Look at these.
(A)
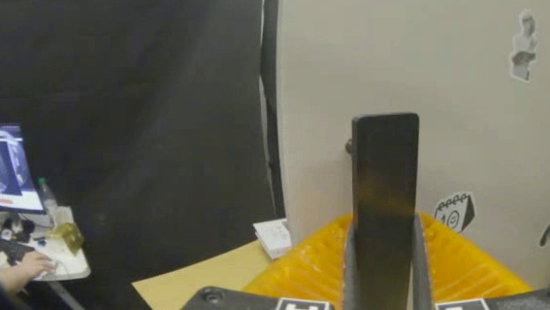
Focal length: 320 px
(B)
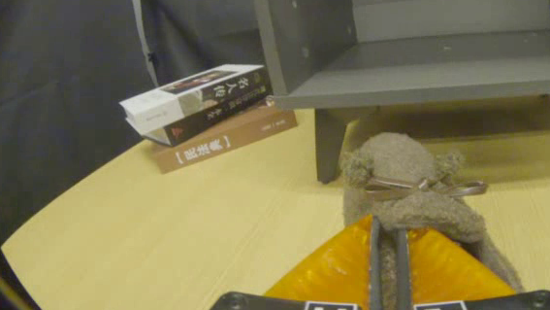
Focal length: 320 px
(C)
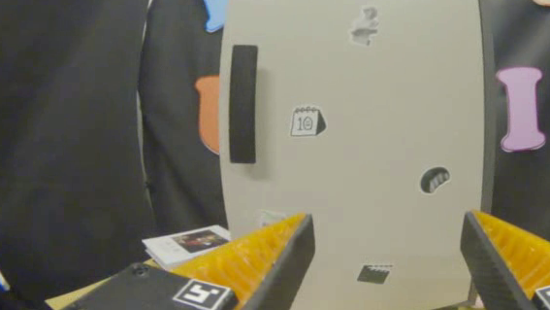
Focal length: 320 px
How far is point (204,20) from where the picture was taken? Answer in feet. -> ~3.5 ft.
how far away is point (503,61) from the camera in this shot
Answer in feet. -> ~2.5 ft.
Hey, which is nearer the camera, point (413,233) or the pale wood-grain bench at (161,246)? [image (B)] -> Point (413,233).
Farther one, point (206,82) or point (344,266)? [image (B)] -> Point (206,82).
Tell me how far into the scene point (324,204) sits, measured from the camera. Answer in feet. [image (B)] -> ~1.1 ft.
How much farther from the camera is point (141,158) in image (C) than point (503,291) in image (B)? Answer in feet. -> 3.7 ft.
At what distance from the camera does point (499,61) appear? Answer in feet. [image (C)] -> ~2.5 ft.
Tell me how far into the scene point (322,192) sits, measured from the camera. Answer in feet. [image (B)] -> ~1.1 ft.
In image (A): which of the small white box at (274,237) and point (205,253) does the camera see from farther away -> Point (205,253).
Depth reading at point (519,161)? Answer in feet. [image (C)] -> ~2.6 ft.
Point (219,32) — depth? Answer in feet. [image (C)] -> ~3.5 ft.
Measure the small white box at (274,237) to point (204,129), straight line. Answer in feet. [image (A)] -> ~1.9 ft.
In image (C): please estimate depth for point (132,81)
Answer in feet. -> ~3.8 ft.
